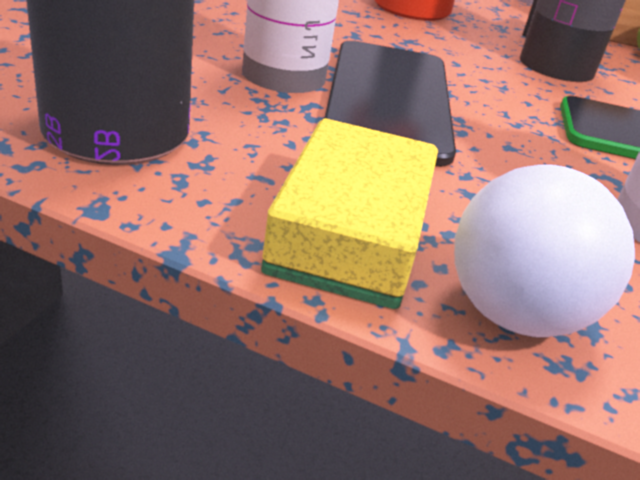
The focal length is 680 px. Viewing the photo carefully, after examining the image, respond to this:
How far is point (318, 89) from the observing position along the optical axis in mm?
438

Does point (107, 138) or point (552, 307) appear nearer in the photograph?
point (552, 307)

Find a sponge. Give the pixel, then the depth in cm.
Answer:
(351, 213), 26.7 cm

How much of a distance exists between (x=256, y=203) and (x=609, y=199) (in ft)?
0.51

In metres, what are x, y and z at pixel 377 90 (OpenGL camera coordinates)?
(0.036, 0.094, -0.429)

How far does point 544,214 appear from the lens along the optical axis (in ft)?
0.77

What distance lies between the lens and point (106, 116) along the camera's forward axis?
310 millimetres

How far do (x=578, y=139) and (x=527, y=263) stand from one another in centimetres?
21.9

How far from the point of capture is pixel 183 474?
46.81 inches

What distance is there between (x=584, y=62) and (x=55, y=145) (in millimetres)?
382

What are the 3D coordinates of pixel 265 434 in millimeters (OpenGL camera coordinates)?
(-102, -366, -1282)

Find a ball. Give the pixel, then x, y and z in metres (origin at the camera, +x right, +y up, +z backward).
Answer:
(544, 250), at (0.076, -0.004, -0.232)

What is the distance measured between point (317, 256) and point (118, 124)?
11.9 cm

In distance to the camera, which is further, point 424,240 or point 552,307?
point 424,240

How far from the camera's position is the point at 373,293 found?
271 millimetres

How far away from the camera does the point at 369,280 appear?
0.878ft

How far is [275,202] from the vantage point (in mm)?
267

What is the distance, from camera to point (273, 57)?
0.41 metres

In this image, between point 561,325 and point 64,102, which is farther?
point 64,102
